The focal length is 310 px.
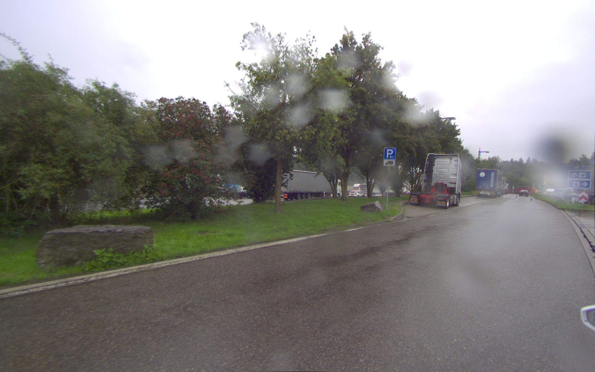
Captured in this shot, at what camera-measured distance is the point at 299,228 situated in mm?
9185

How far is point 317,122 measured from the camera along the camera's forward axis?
1116 centimetres

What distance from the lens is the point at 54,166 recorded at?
6.71 m

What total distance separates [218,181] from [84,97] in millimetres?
4499

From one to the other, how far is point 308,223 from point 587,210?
25865 mm

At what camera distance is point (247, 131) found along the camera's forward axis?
14.8 meters

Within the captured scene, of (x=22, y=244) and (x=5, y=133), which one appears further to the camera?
(x=5, y=133)

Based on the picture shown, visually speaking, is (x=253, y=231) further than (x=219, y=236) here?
Yes

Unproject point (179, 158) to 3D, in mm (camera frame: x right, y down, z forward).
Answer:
(-3784, -888, 9570)

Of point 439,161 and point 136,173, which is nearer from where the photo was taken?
point 136,173

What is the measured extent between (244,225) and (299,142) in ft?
13.6

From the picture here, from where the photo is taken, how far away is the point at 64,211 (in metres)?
8.61

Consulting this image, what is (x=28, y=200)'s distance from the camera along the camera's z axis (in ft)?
24.9

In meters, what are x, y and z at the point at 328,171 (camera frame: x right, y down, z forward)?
(2.31, -1.30, 24.64)

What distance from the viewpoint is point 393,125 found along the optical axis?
764 inches

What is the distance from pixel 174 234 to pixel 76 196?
266 centimetres

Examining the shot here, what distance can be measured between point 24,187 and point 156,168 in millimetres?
3315

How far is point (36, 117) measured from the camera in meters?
6.59

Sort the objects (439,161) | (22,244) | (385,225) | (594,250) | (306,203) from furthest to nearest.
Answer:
(439,161) > (306,203) > (385,225) > (594,250) > (22,244)

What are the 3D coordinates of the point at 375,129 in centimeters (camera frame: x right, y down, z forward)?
(481, -364, 1949)

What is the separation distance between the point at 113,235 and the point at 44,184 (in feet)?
7.59

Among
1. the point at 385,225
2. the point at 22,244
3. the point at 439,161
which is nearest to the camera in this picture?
the point at 22,244

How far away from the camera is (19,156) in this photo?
755 cm
